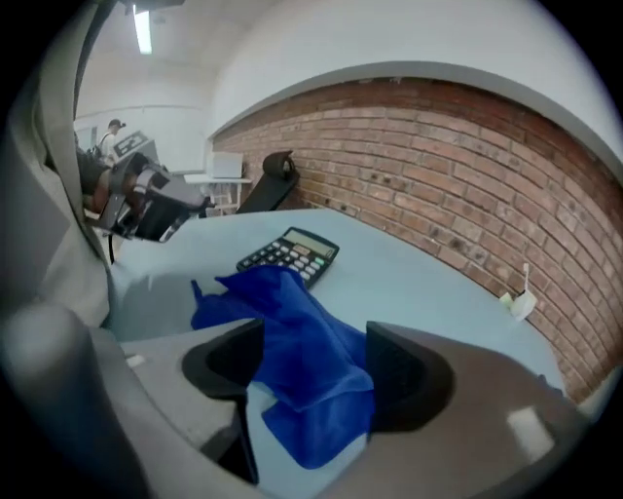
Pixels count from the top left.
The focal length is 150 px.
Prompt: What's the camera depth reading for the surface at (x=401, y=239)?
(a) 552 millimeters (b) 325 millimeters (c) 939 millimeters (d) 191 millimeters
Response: (a)

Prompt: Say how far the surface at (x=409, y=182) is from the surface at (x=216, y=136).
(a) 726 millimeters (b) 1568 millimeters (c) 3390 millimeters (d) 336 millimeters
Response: (c)

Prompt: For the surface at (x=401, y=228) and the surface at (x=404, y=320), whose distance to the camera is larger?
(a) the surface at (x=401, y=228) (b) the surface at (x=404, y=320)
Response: (a)

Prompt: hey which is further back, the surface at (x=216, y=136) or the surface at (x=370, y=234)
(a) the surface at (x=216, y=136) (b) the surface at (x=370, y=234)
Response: (a)

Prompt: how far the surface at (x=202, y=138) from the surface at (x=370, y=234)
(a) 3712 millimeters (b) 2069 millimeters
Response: (a)

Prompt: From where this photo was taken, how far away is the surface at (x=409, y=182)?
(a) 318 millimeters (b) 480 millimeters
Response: (b)

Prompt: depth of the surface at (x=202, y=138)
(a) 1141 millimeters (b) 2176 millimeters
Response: (b)

